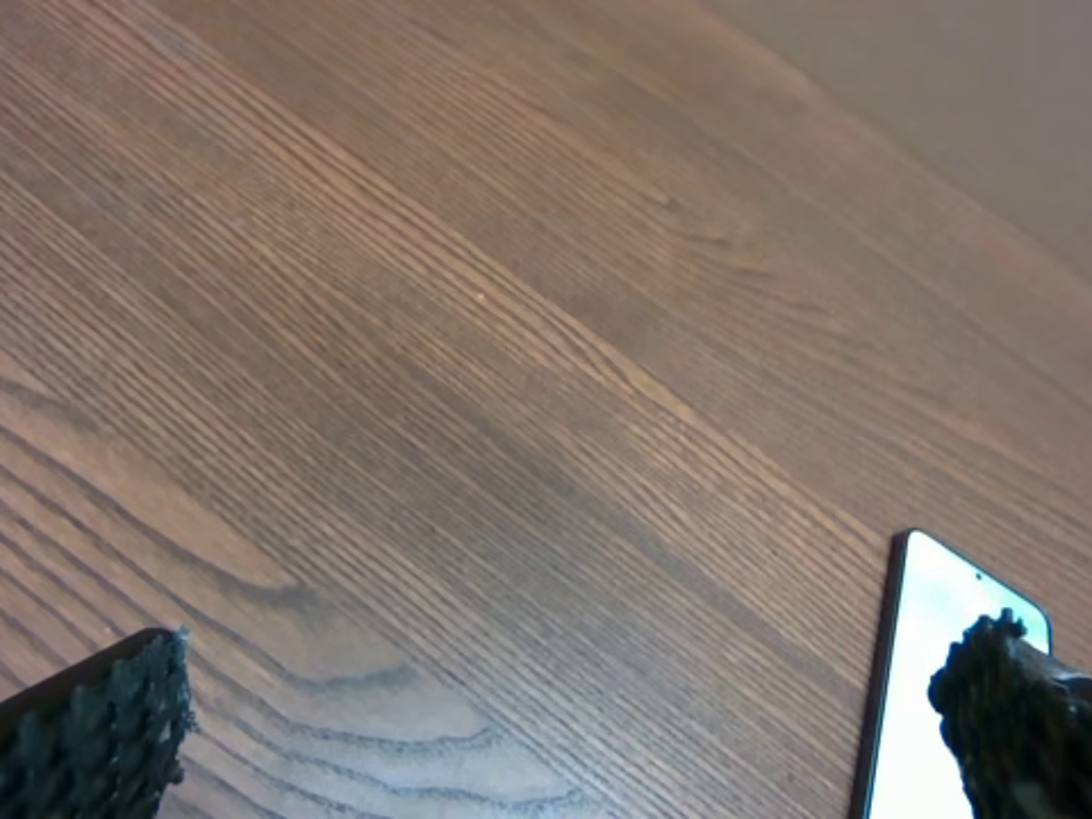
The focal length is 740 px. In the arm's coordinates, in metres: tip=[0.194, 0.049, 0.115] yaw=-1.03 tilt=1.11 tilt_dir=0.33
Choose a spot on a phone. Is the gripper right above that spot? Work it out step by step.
Phone: pixel (945, 590)
Going straight down, the gripper lands at: (348, 801)
Error right in the picture ≈ 0.231 m
Error up in the picture ≈ 0.090 m
Picture right, in the arm's axes = (cos(yaw), sin(yaw)) = (cos(-1.03), sin(-1.03)) = (0.515, -0.857)
Picture up, in the arm's axes = (-sin(yaw), cos(yaw)) = (0.857, 0.515)
Move = error right × picture right + error up × picture up = 0.231 × (0.515, -0.857) + 0.090 × (0.857, 0.515) = (0.196, -0.152) m
Goal = tip + move = (0.194, 0.049) + (0.196, -0.152) = (0.390, -0.103) m
Distance to move = √(0.196² + (-0.152)²) = 0.248 m
Lined up (within 0.02 m)? 0.248 ≥ 0.02, so no
